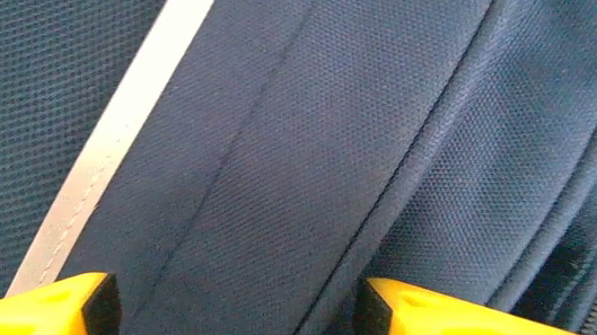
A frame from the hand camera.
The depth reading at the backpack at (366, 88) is 0.098 m.
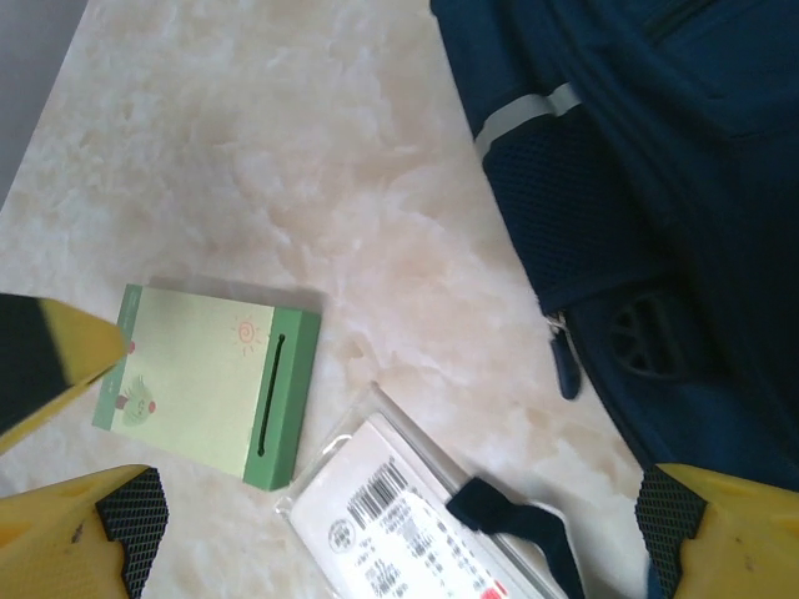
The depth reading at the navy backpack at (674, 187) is 0.153 m.
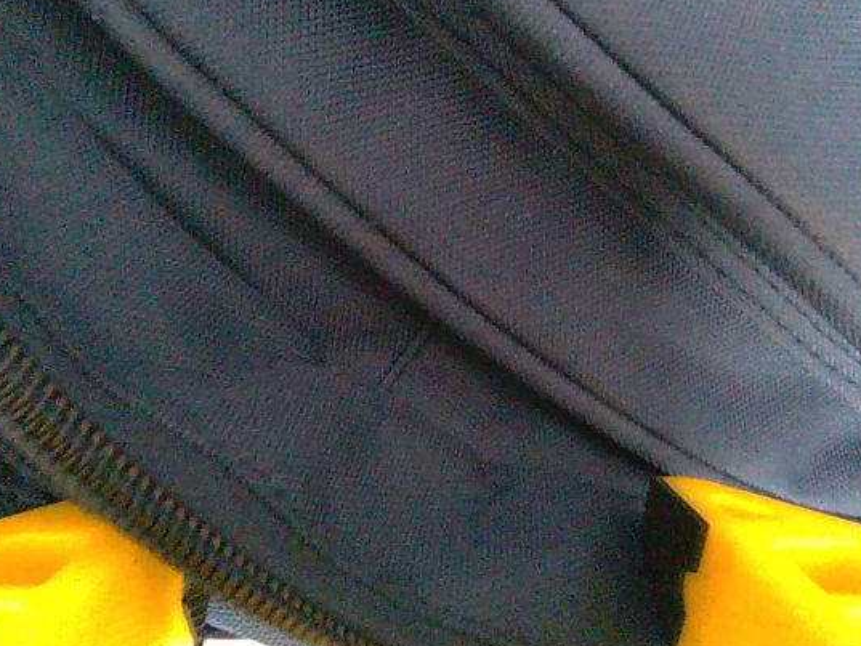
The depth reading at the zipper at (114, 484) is 0.068 m.
